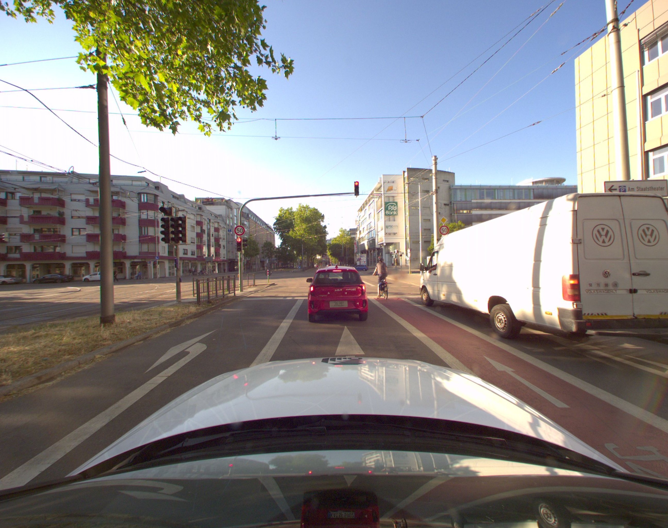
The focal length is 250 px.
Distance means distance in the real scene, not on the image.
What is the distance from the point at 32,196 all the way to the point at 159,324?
184 ft

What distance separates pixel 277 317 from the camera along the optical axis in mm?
7320

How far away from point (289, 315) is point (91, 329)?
14.5 ft

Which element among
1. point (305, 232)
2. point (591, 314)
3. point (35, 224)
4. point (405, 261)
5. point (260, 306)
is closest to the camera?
point (591, 314)

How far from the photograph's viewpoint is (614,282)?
3.80 meters

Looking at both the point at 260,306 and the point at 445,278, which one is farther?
the point at 260,306

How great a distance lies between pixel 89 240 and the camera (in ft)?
129

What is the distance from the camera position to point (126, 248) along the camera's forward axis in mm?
41885

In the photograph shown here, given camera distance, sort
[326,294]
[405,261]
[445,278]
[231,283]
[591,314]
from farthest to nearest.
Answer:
[405,261], [231,283], [445,278], [326,294], [591,314]

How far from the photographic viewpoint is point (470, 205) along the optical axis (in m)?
65.8

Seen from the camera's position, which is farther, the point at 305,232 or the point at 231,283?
the point at 305,232

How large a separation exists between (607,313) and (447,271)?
3.87 m

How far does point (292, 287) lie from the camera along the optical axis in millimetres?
16464

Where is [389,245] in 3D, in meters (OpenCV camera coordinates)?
(14.78, -4.85, 72.17)

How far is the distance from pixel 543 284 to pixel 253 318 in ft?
22.2

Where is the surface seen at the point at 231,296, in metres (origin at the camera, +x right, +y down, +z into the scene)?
(-4.99, 1.57, 11.60)

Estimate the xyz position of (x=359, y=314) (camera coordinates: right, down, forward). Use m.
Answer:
(0.56, 1.35, 6.60)

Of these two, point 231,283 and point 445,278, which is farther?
point 231,283

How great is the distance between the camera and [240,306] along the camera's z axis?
9265 millimetres

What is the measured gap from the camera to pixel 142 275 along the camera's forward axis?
151 feet

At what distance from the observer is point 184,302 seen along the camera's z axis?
1044cm

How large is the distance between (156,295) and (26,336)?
11075 mm

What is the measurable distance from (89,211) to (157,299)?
43.3 m
